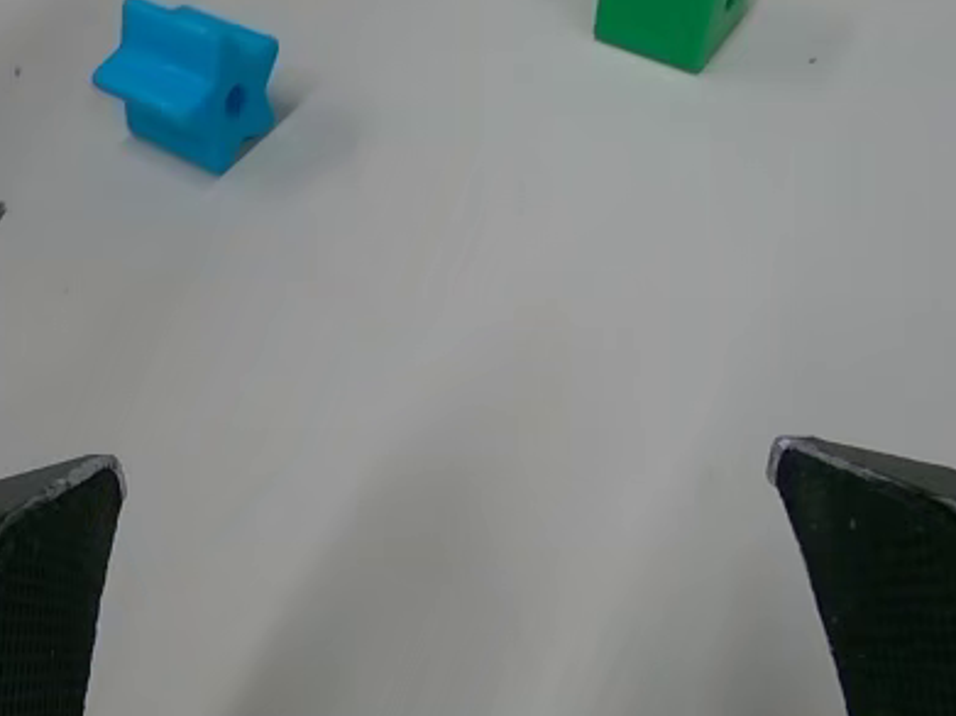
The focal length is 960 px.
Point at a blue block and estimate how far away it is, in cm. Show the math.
Location: (187, 72)
Opposite edges: (117, 51), (272, 117)
Apparent size = sqrt((272 - 117)**2 + (117 - 51)**2) = 168 px
True size ~ 3.6 cm
Depth = focal length * true size / apparent size = 960 * 3.6 / 168 = 20.6 cm
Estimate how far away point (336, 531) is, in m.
0.15
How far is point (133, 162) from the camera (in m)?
0.21
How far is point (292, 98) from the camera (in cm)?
22.7
